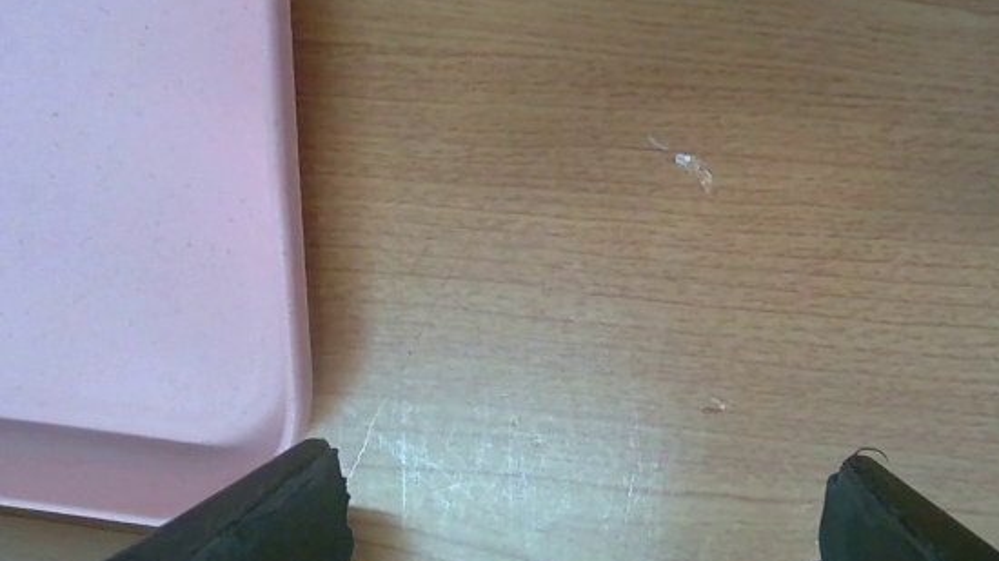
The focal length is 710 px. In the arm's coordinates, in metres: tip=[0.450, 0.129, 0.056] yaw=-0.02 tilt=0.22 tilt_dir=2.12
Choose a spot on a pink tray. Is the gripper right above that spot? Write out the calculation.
Pink tray: at (155, 365)
Spot straight below the gripper: (618, 357)
Offset right in the image ~ -0.097 m
Offset up in the image ~ -0.007 m
Image right, in the arm's axes = (cos(yaw), sin(yaw)) = (cos(-0.02), sin(-0.02)) = (1.000, -0.020)
Image up, in the arm's axes = (-sin(yaw), cos(yaw)) = (0.020, 1.000)
Move = offset right * image right + offset up * image up = -0.097 * (1.000, -0.020) + (-0.007) * (0.020, 1.000) = (-0.097, -0.005) m
New position = tip + move = (0.450, 0.129) + (-0.097, -0.005) = (0.353, 0.124) m
Distance to move = sqrt((-0.097)**2 + (-0.005)**2) = 0.097 m
Lined up (within 0.02 m)? 0.097 >= 0.02, so no
